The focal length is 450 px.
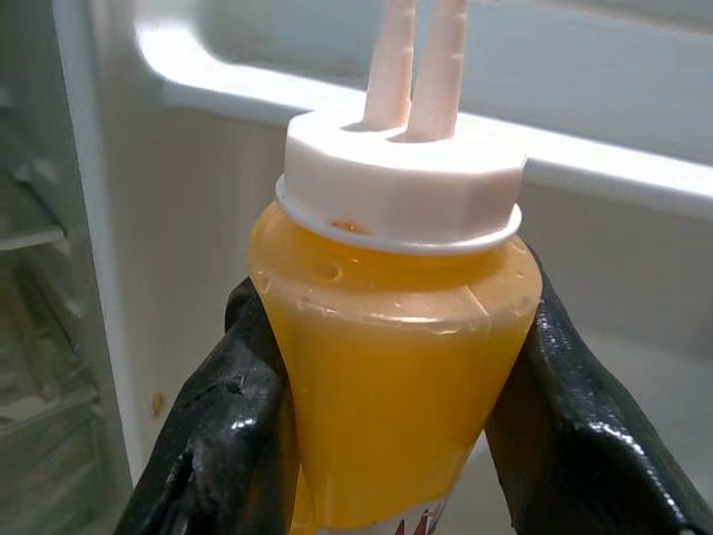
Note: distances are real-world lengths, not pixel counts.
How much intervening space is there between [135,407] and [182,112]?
0.422ft

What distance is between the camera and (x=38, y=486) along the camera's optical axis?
0.463m

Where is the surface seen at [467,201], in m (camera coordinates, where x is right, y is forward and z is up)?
(0.014, 0.056, 0.008)

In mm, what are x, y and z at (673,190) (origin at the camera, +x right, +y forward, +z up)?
(87, 121, 19)

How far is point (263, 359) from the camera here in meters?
0.060

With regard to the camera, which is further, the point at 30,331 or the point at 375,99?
the point at 30,331

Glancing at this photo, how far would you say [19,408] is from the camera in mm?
395

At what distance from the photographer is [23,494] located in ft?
1.498

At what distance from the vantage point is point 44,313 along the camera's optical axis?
48.1cm

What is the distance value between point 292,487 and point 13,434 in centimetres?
46.6

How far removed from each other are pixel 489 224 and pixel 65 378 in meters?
0.484

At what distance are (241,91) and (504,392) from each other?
10.9 cm

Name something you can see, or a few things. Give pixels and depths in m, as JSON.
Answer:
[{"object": "white cap", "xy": [401, 178], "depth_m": 0.054}, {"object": "bottle", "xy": [390, 391], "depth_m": 0.059}, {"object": "white door shelf", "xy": [624, 166], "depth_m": 0.125}]

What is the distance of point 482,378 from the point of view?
62mm

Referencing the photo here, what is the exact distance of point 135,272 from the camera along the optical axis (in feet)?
0.517

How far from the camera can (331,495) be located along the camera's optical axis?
74 millimetres

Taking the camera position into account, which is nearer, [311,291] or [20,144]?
[311,291]

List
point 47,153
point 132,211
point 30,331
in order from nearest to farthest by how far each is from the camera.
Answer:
point 132,211
point 47,153
point 30,331
